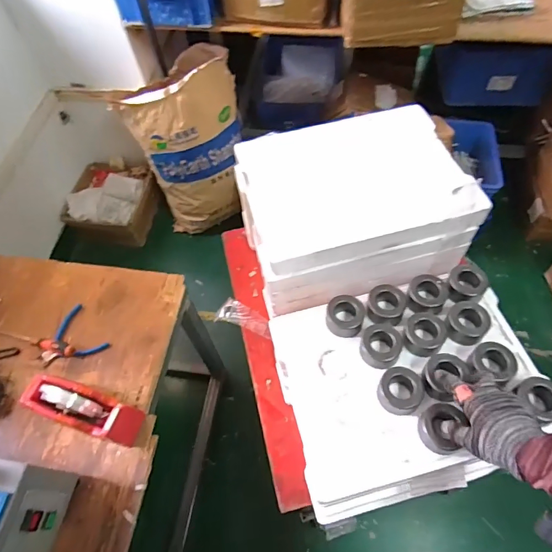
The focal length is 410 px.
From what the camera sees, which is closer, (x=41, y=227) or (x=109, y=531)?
(x=109, y=531)

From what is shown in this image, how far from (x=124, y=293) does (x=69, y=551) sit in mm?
495

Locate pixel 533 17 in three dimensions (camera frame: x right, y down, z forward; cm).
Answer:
(76.5, -76.8, 122.4)

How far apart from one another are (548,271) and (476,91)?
0.75 meters

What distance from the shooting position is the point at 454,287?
0.68 m

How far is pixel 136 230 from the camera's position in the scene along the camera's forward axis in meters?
1.73

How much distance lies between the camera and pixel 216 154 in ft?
4.98

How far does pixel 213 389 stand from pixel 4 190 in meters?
1.04

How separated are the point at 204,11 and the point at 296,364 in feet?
3.66

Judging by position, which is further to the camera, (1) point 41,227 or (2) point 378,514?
(1) point 41,227

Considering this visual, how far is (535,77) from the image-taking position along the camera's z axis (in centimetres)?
148.0

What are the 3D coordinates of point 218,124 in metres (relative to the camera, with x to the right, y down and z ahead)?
(-0.204, -0.535, 1.454)

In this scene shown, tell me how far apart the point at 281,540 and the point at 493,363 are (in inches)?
37.14

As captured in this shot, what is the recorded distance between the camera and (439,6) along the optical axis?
3.545 ft

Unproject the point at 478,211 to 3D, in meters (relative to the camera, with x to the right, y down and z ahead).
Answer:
(0.330, -0.105, 0.670)

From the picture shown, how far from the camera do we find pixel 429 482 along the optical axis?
2.088 ft

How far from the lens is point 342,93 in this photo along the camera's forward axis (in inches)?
64.81

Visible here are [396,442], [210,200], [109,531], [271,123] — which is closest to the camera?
[396,442]

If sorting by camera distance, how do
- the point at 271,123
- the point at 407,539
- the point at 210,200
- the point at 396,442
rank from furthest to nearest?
1. the point at 271,123
2. the point at 210,200
3. the point at 407,539
4. the point at 396,442

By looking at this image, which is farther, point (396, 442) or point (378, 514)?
point (378, 514)

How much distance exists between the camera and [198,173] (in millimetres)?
1534

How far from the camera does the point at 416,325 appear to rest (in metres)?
0.64

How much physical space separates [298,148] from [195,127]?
2.443 ft
